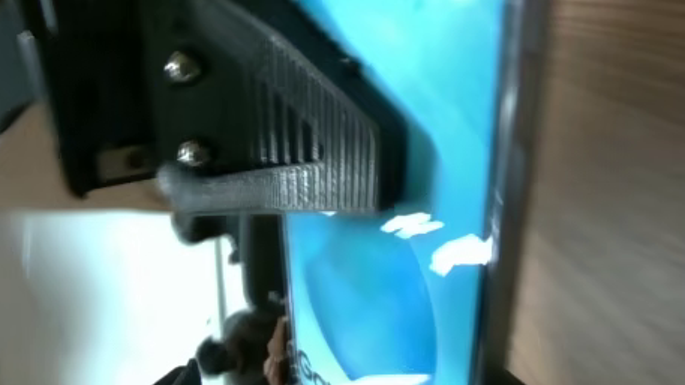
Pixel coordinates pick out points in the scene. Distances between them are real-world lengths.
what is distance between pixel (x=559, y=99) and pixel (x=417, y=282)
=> ~6.2 in
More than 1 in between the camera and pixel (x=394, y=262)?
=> Yes
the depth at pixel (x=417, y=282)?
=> 2.9 in or so.
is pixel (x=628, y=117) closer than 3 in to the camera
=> No
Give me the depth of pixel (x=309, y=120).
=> About 3.1 in.
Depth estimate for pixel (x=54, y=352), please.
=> Somewhere near 123.0 in.
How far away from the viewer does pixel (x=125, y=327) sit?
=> Somewhere near 123.3 in.
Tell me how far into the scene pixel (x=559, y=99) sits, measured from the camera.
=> Maybe 7.9 in.
